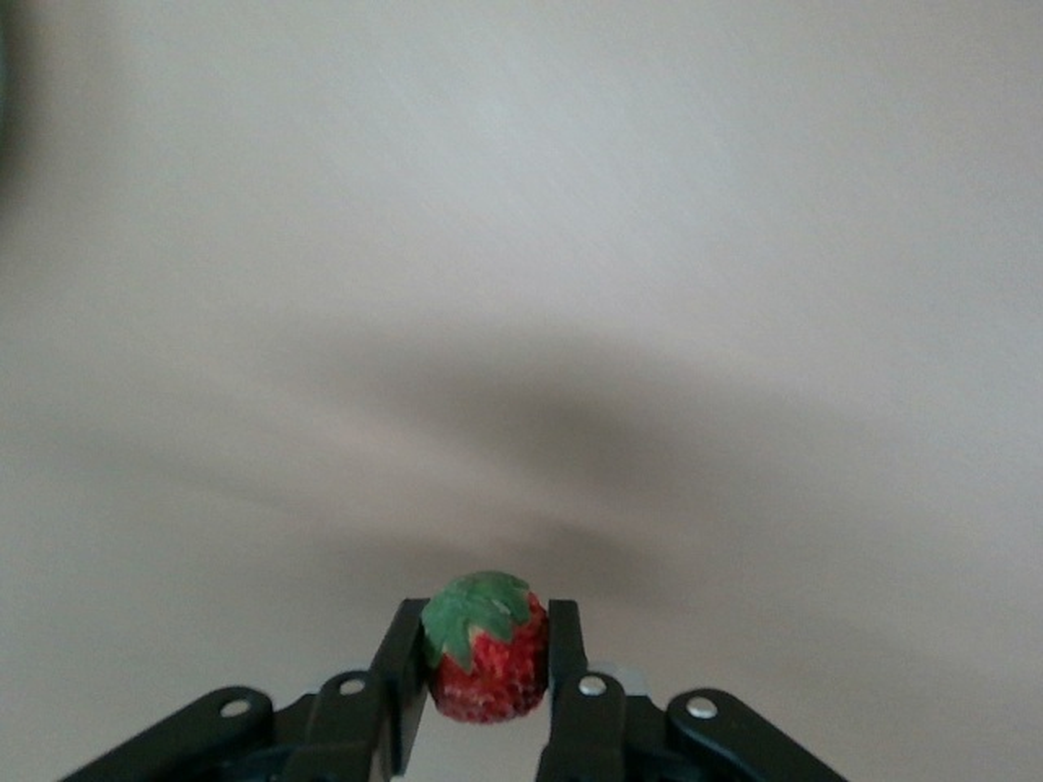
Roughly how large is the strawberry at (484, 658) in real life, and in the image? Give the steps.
Actual size: about 3.2 cm
Opposite edges: (484, 572), (484, 722)
Apparent size = 722 - 572 = 150 px
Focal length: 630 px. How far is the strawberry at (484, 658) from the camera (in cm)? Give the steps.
Distance = focal length * actual size / apparent size = 630 * 3.2 / 150 = 13.4 cm
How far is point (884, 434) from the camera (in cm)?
23.0
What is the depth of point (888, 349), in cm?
22.4
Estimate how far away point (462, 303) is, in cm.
23.0
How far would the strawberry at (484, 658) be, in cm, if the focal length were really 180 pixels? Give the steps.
Distance = focal length * actual size / apparent size = 180 * 3.2 / 150 = 3.8 cm
